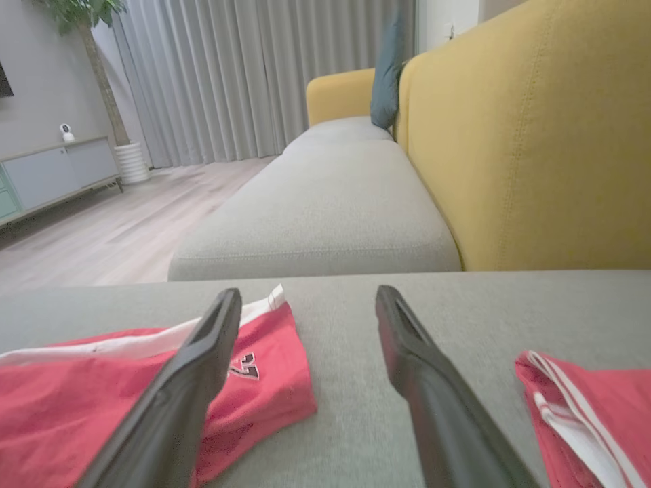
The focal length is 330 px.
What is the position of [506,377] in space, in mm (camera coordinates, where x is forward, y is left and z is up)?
(239, -130, -96)

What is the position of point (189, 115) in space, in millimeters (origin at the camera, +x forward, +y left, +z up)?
(3711, 1505, 1420)

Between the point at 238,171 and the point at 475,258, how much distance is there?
2.942m

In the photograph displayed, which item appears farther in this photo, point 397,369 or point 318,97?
point 318,97

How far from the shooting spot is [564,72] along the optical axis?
404 mm

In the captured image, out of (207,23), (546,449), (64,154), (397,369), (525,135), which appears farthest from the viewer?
(207,23)

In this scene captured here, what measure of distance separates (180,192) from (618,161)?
2739mm

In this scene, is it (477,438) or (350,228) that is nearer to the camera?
(477,438)

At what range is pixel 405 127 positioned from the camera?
60.21 inches

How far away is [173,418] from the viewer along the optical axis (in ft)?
0.198

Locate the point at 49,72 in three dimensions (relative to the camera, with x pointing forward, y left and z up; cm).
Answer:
(263.5, 226.5, 142.1)

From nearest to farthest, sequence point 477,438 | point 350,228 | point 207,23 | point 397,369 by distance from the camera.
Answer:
point 477,438, point 397,369, point 350,228, point 207,23

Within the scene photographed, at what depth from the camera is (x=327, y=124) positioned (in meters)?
2.432

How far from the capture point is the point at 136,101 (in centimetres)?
370.6

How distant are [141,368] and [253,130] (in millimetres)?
3794

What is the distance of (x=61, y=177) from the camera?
2312 mm

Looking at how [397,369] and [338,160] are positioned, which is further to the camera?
[338,160]

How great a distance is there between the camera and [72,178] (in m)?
2.407

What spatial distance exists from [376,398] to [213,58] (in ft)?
13.067

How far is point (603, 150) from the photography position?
0.420 meters

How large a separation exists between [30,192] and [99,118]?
4.535ft

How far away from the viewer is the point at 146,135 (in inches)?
151.34

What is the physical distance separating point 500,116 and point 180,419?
0.524m
